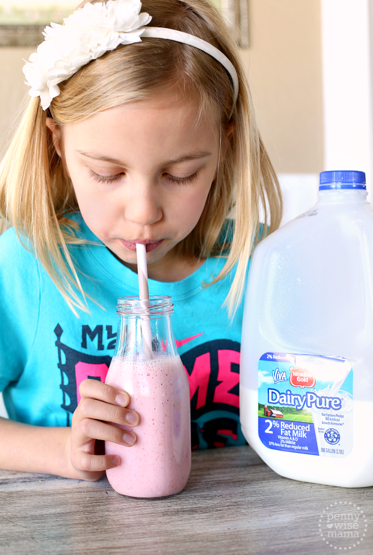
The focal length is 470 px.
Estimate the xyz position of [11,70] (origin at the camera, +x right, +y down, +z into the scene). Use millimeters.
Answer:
(-611, -724, 1650)

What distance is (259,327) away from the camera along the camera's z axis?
59 cm

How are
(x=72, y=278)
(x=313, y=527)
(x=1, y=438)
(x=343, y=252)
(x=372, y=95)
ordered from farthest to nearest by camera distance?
(x=372, y=95), (x=72, y=278), (x=1, y=438), (x=343, y=252), (x=313, y=527)

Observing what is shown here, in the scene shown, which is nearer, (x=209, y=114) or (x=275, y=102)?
(x=209, y=114)

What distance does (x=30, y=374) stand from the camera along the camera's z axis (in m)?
0.77

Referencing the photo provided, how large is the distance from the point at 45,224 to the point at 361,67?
1.40m

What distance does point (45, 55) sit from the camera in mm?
591

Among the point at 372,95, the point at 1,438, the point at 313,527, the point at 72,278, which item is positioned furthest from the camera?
the point at 372,95

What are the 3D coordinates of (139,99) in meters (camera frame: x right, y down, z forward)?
(-0.05, -0.21, 0.55)

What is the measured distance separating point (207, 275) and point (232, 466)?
13.0 inches

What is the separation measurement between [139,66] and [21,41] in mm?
1302

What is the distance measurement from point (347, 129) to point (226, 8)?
24.4 inches

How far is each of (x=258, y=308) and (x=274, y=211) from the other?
309 millimetres

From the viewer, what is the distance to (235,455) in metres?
0.66

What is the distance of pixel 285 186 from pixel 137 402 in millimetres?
1483

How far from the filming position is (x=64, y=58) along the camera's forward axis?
0.58 m

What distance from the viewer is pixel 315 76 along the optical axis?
1.83 meters

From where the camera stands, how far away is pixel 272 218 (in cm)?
85

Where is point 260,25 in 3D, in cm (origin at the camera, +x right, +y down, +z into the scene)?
(27, -92, 173)

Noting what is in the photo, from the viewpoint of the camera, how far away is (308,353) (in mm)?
537

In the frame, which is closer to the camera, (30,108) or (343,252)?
(343,252)

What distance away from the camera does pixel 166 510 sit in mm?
486

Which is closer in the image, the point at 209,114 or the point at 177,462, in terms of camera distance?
the point at 177,462
